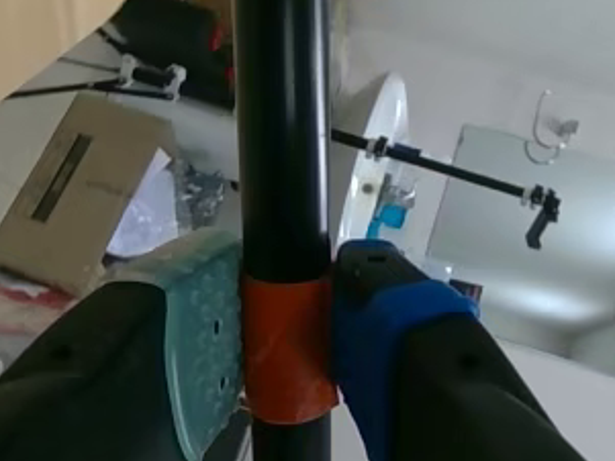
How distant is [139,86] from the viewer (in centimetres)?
150.3

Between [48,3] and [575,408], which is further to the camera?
[575,408]

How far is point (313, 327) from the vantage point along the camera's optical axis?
10.8cm

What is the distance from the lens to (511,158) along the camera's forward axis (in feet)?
7.669

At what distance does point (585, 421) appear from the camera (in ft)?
7.052

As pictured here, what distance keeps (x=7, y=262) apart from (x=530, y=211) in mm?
1406

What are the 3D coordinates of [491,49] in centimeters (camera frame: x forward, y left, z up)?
(231.2, -53.8, 52.8)

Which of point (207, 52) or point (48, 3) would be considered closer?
point (48, 3)

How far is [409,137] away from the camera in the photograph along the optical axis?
2.407 meters

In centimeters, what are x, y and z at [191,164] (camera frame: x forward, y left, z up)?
(217.0, 30.8, 17.7)

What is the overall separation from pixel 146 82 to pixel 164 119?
1.432 ft

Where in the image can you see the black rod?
(274,5)

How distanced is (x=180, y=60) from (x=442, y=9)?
0.743 meters

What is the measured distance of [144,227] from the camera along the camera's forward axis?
193.1cm

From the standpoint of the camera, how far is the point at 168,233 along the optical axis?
2.099m

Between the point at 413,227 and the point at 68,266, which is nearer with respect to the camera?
the point at 68,266

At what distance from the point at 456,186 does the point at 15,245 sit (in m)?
1.230

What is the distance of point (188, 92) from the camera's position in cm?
198.8
